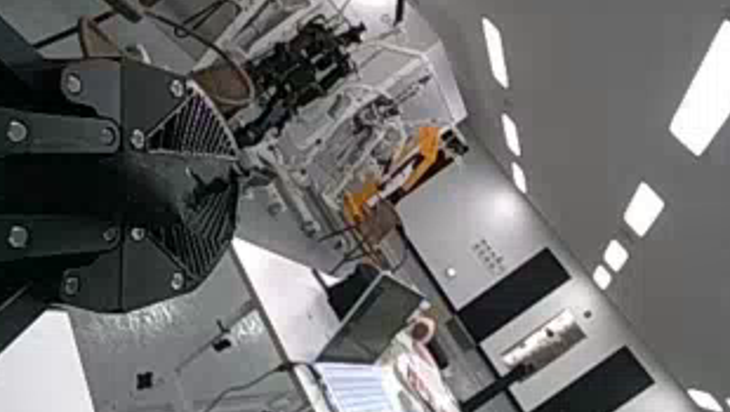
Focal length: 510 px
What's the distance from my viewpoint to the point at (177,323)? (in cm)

216.2 cm

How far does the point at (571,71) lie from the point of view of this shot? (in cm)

441.3 cm

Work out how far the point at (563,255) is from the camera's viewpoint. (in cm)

842.4 cm

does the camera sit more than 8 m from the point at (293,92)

No

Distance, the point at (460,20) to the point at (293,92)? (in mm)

3802 mm

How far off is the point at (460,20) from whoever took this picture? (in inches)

248.2 in

